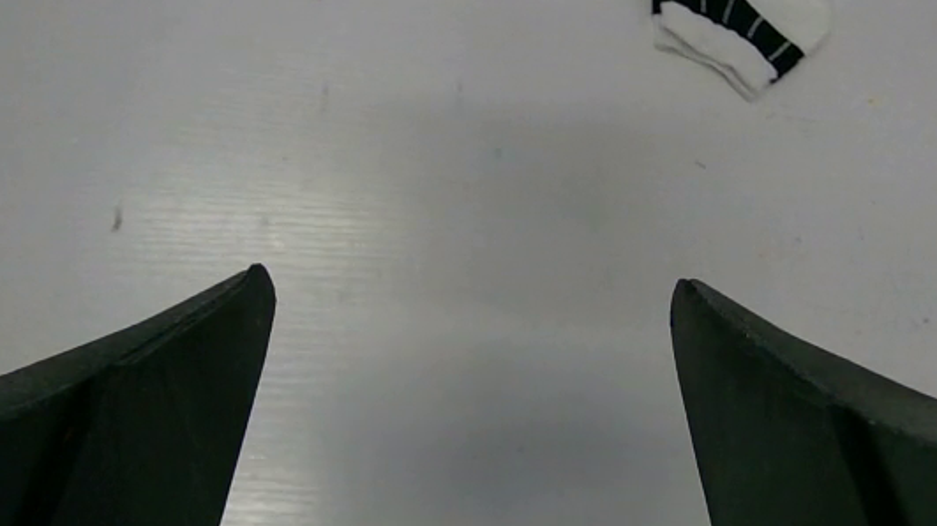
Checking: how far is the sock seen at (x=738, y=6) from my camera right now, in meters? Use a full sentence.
The depth of the sock seen at (x=738, y=6) is 0.358 m.
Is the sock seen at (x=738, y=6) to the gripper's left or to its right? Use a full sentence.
From the hand's current position, the sock seen at (x=738, y=6) is to the right.
